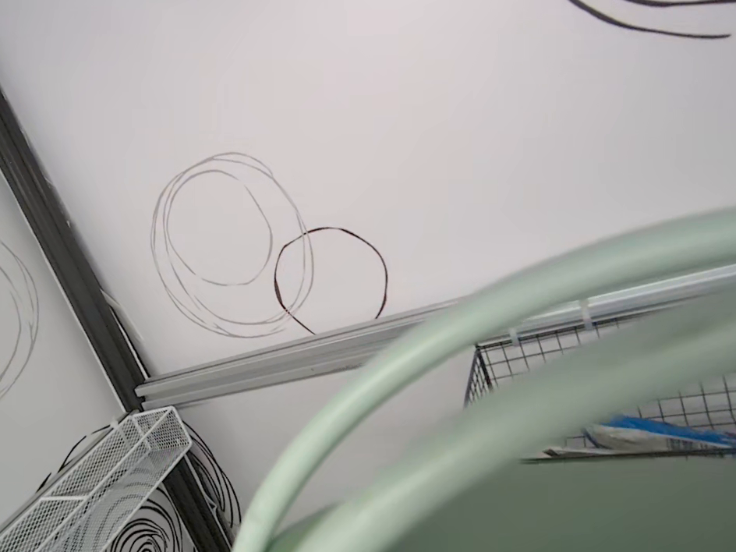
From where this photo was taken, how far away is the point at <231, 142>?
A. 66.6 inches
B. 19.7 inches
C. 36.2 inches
B
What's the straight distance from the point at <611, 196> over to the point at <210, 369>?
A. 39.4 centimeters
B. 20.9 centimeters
A
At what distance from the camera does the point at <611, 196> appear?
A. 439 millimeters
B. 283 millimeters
A
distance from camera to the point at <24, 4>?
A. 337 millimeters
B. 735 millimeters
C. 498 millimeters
C
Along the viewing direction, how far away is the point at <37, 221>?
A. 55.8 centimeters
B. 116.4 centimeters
A
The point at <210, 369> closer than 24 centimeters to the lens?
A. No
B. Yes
A
